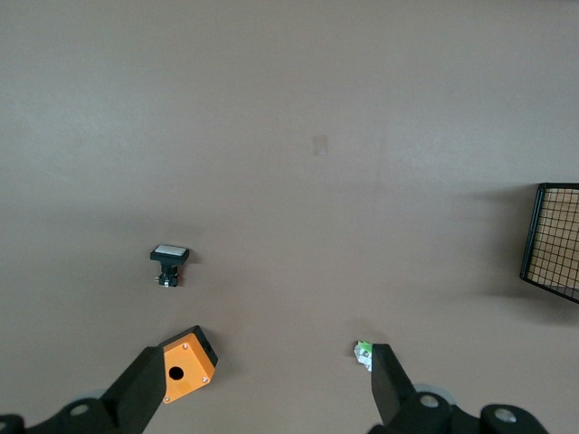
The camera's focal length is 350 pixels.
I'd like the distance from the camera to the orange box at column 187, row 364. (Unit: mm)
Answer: ~501 millimeters.
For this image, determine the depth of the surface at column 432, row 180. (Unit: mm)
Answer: ~540 millimeters.
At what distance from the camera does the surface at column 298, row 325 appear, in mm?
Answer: ~567 millimeters.
